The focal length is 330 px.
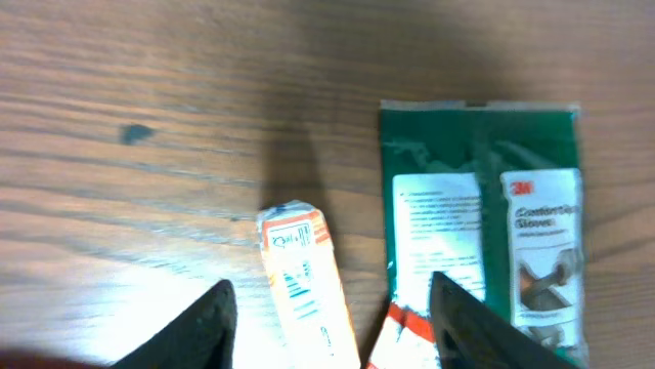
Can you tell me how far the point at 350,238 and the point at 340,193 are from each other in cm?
2.7

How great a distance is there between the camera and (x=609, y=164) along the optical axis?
0.234m

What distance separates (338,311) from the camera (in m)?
0.141

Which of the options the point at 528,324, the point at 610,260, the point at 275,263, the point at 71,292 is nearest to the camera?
the point at 275,263

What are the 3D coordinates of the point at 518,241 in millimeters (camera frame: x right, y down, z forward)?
(117, 35, 199)

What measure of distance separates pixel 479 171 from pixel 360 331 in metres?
0.119

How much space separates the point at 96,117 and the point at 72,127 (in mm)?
12

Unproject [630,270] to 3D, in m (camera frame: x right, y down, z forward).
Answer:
(0.222, 0.063, 0.238)

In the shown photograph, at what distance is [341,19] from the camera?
0.639 feet

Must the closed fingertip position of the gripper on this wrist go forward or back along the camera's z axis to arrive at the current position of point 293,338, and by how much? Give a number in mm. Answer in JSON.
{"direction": "forward", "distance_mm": 44}

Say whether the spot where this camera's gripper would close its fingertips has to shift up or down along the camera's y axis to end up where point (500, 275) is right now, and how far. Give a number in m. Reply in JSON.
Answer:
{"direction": "down", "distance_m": 0.020}

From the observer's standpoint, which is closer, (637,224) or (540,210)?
(540,210)

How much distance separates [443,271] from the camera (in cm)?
19.2

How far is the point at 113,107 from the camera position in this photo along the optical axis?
0.170 m

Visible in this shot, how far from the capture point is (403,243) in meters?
0.192

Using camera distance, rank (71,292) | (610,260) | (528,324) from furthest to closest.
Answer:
1. (610,260)
2. (528,324)
3. (71,292)

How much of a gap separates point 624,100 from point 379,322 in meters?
0.236

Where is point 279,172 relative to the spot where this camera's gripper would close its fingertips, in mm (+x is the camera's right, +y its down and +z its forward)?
(-25, -41, 92)

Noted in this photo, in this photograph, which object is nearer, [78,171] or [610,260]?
[78,171]

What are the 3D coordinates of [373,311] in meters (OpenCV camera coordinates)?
(0.029, 0.076, 0.197)

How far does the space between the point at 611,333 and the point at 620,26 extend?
220 millimetres

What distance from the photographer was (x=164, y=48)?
0.175m

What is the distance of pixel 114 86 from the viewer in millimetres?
170

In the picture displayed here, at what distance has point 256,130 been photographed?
0.184 meters

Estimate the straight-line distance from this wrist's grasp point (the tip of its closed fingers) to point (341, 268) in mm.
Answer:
101

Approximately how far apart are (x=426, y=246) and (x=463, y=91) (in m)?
0.101

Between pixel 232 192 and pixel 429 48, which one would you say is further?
pixel 429 48
